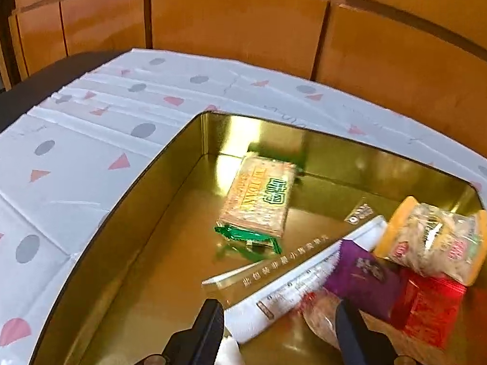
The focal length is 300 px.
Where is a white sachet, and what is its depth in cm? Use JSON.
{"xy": [295, 276], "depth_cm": 19.3}
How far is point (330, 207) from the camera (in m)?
0.264
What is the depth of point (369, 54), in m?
0.392
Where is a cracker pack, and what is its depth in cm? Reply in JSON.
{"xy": [259, 199], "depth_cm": 22.6}
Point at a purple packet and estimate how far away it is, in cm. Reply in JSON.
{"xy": [362, 276], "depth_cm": 18.5}
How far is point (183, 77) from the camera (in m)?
0.408
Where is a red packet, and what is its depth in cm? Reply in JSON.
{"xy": [427, 307], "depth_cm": 19.4}
